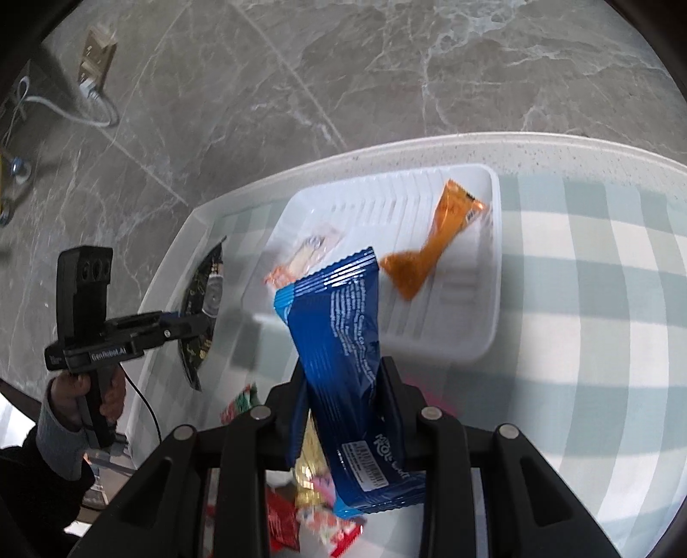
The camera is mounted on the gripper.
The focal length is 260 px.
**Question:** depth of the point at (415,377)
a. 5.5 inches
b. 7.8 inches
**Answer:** b

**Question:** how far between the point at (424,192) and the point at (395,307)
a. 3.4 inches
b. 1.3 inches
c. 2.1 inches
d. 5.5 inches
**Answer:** d

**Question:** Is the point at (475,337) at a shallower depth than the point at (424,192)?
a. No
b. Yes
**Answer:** b

